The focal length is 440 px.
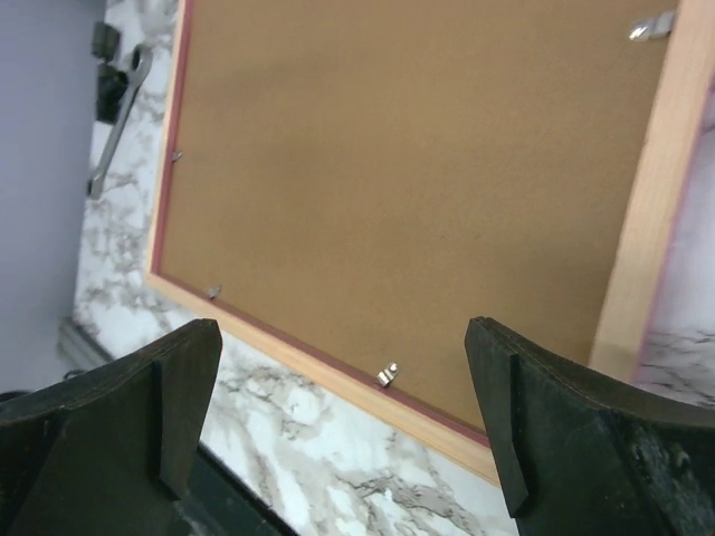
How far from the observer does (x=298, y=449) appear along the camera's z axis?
31.8cm

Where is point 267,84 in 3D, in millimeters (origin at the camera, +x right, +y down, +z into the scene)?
(-72, -144, 338)

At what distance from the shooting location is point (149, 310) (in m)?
0.49

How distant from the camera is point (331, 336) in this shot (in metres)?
0.28

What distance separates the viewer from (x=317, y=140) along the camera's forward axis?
297 millimetres

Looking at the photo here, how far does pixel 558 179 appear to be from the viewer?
0.19m

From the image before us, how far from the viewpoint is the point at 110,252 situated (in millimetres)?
573

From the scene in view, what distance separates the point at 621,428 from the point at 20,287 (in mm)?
811

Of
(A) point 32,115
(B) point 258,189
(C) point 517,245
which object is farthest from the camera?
(A) point 32,115

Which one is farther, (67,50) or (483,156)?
(67,50)

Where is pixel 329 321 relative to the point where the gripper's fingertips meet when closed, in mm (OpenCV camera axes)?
(-14, 13, 137)

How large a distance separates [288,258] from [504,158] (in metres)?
0.17

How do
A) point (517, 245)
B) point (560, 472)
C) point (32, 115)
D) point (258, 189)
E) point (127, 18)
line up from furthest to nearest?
1. point (32, 115)
2. point (127, 18)
3. point (258, 189)
4. point (517, 245)
5. point (560, 472)

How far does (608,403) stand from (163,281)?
422 millimetres

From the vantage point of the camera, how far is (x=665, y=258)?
0.16 meters

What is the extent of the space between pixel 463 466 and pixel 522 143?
0.16 metres

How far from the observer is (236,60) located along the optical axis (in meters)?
0.37

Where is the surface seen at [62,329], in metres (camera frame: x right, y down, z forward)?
(-0.480, 0.096, 0.697)

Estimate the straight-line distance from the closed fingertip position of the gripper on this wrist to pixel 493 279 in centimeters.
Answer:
9.6

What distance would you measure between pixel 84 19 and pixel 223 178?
0.49 meters

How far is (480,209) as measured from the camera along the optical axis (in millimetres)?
217

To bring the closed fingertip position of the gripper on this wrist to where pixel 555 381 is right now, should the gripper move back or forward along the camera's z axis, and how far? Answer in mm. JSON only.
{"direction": "back", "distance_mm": 61}

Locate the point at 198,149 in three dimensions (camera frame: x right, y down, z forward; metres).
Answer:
(-0.150, -0.112, 0.405)

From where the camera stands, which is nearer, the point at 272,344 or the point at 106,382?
the point at 106,382

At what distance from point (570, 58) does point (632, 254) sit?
0.09 meters

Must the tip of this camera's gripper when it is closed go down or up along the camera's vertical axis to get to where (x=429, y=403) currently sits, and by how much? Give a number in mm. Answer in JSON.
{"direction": "down", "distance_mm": 52}

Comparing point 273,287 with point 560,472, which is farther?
point 273,287
